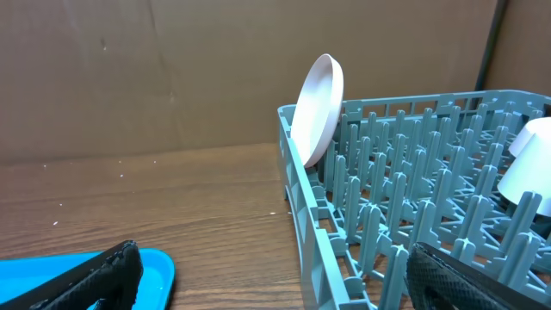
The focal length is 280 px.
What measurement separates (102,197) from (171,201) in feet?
0.43

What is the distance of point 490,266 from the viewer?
0.28m

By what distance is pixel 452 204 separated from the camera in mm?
368

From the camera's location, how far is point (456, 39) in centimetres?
57.3

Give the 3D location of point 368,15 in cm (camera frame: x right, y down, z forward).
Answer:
(18.6, -27.0, 54.0)

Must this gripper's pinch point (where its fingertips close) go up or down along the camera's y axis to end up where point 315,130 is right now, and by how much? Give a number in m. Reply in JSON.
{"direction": "up", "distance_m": 0.072}

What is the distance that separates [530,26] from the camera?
51.6 centimetres

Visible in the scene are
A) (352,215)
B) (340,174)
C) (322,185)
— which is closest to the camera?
(352,215)

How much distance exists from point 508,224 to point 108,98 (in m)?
0.69

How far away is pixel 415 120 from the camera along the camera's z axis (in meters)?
0.52

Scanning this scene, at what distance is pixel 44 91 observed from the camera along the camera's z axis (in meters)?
0.56

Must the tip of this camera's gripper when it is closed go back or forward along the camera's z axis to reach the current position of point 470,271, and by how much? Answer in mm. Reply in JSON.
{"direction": "back", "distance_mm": 25}

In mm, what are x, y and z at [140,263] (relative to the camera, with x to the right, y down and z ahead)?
(-47, 38, 98)

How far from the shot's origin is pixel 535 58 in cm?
51.6

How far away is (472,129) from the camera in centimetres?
50.8

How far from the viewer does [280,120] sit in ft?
1.54

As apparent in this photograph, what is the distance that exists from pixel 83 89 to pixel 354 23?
0.56 metres

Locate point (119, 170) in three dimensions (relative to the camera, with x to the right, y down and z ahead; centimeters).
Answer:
(-31.0, 3.5, 55.9)

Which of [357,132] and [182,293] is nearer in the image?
[182,293]

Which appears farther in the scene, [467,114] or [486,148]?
[467,114]

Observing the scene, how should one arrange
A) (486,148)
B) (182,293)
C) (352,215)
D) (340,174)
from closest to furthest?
(182,293)
(352,215)
(340,174)
(486,148)

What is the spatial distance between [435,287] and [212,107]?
1.854 feet

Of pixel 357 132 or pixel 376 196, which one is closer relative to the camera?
pixel 376 196

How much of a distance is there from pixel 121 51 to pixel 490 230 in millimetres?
656

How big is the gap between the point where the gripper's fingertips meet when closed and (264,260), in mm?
253

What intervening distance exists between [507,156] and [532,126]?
9.4 centimetres

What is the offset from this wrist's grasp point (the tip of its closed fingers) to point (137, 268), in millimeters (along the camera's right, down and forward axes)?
(-46, 4, -1)
